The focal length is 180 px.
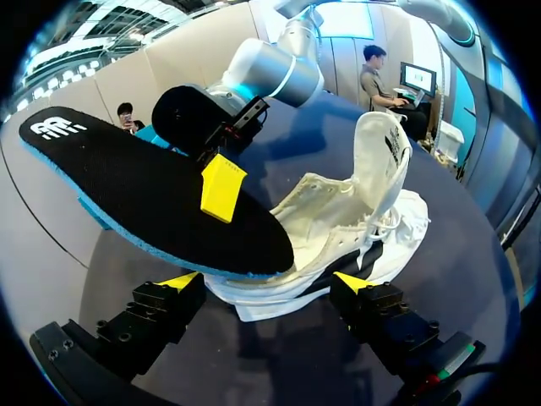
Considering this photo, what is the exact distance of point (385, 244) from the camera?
0.149 metres

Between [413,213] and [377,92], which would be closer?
[413,213]

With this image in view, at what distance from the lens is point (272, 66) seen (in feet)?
0.703

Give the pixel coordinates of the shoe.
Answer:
(355, 220)

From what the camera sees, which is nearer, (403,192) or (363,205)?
(363,205)

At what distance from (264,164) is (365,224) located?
30.1cm

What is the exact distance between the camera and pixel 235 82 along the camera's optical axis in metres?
0.235

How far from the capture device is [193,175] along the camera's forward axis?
109 mm

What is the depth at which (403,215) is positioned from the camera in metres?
0.142

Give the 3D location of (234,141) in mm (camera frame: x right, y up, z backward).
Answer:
(-31, 61, -155)

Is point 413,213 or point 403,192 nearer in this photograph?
point 413,213

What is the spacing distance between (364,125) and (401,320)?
130mm

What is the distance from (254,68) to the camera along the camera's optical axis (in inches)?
8.44

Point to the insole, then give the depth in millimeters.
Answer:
(152, 194), 72 millimeters

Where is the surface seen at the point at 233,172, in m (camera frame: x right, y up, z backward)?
(-0.023, 0.023, -0.116)

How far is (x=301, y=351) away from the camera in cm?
14.5

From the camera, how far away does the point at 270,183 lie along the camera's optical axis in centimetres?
34.2

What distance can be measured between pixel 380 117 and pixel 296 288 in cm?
14.6

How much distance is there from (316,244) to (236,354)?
0.536 feet
